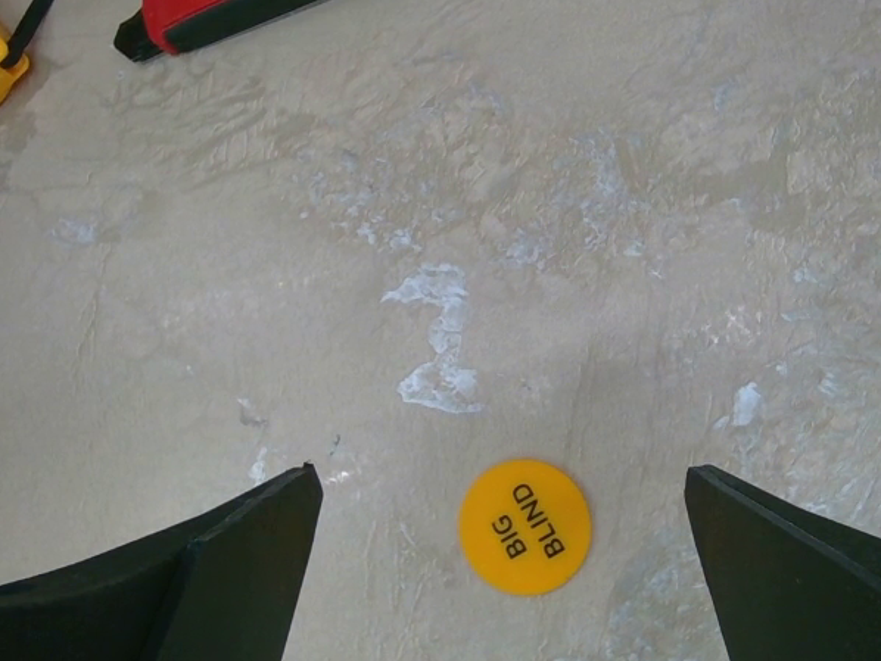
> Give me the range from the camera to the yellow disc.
9.2 inches.
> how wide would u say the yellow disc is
1.9 inches.
